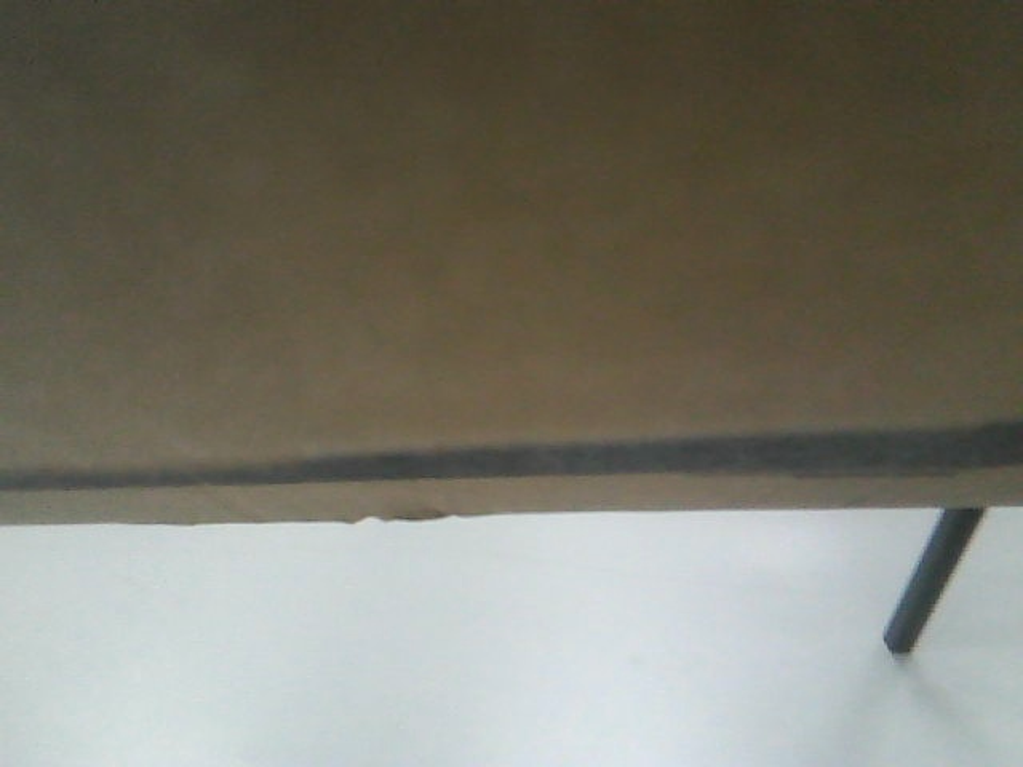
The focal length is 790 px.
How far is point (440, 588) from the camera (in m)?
1.471
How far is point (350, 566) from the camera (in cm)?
154.8
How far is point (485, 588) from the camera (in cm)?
148.9
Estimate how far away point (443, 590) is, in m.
1.467
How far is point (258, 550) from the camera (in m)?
1.606
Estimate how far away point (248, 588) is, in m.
1.489
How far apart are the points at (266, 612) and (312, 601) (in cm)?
8.3
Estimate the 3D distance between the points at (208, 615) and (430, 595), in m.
0.402
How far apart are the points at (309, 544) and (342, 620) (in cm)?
29.7
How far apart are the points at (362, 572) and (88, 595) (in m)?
0.510
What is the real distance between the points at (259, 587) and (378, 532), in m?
0.262
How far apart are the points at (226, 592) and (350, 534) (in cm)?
27.6
